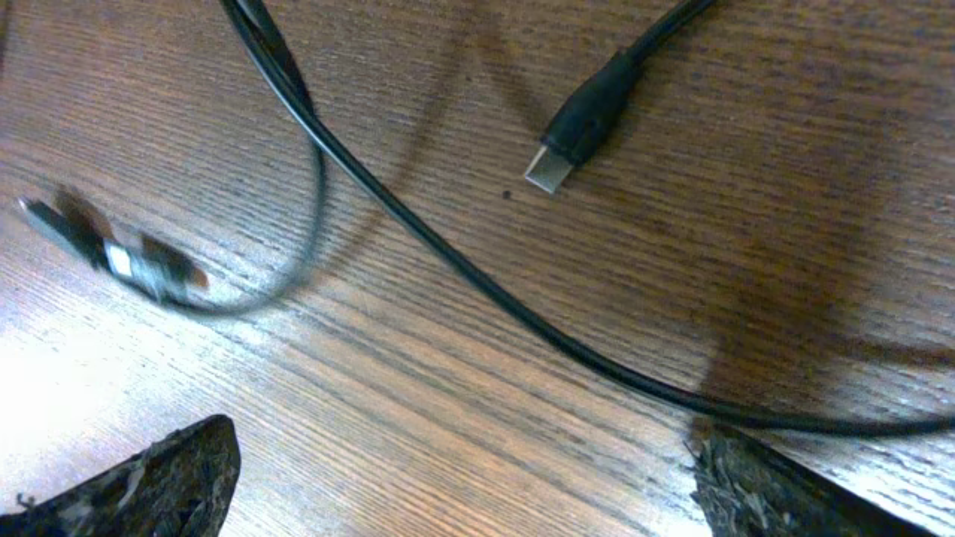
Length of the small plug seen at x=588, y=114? Approximately 1.2 inches.
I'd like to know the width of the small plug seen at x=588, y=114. 0.4 inches or so.
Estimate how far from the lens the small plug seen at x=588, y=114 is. Its depth is about 3.6 inches.
